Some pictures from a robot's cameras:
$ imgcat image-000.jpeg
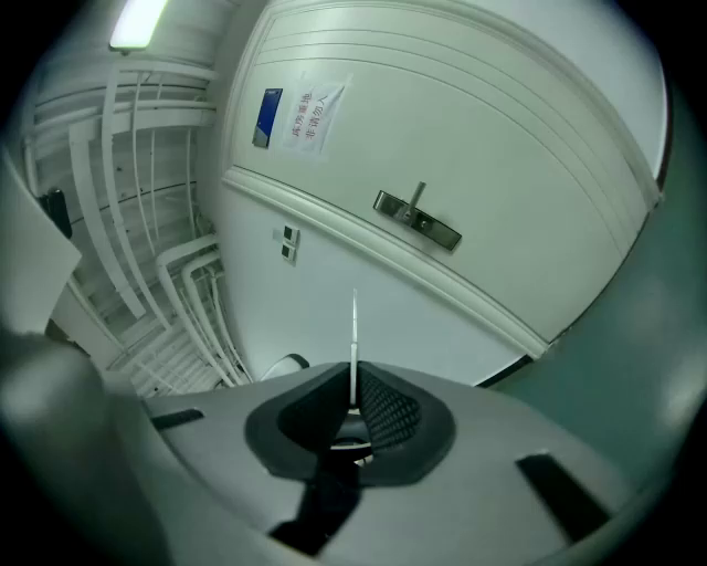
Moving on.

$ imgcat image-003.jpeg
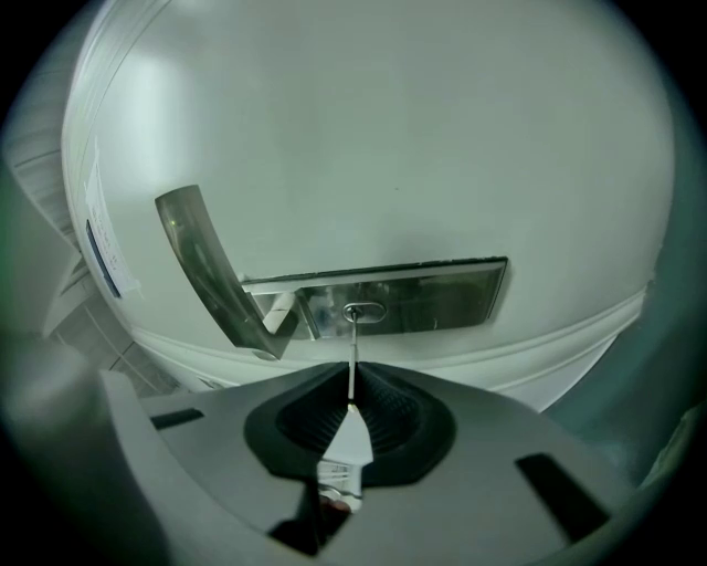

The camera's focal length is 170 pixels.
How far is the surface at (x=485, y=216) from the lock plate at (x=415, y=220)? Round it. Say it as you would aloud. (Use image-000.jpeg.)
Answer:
twenty-four centimetres
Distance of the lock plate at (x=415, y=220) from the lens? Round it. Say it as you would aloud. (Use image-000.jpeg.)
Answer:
fifty-four centimetres
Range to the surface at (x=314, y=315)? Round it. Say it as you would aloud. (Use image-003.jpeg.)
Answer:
fourteen centimetres
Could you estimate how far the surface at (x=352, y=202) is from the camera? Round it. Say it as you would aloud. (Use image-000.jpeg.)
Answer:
fifty-nine centimetres
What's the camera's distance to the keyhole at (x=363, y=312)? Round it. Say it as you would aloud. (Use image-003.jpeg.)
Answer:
fourteen centimetres
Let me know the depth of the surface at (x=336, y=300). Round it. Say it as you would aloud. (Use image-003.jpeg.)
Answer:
thirteen centimetres
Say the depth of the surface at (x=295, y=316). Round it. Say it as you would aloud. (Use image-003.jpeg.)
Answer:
fourteen centimetres
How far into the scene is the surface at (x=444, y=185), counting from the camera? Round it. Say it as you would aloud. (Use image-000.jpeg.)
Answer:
forty-five centimetres
